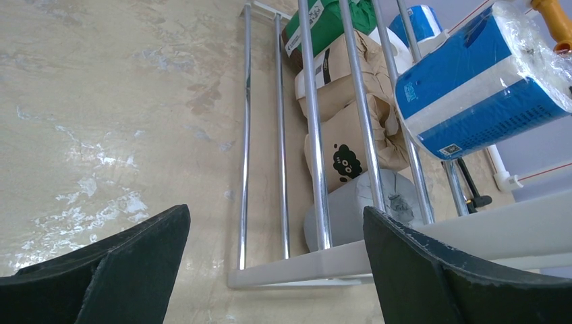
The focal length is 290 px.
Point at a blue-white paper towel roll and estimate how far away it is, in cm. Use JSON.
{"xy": [485, 89], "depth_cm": 22.9}
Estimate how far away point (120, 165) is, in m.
0.33
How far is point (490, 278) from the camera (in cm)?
6.0
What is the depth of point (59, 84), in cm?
32.7
